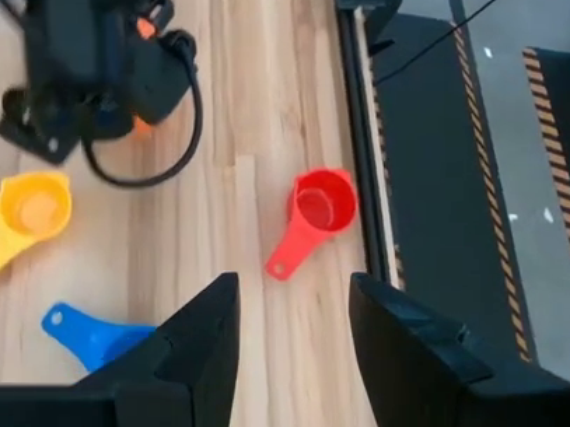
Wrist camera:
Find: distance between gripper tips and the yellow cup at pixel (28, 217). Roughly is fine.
416 millimetres
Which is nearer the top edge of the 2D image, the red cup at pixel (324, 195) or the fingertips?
the red cup at pixel (324, 195)
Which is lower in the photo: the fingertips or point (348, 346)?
point (348, 346)
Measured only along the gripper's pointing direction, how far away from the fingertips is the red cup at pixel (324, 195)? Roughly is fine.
424 millimetres
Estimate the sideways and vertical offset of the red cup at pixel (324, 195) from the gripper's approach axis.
69 millimetres right and 119 millimetres down
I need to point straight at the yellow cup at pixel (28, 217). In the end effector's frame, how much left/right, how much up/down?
238 millimetres left and 109 millimetres down
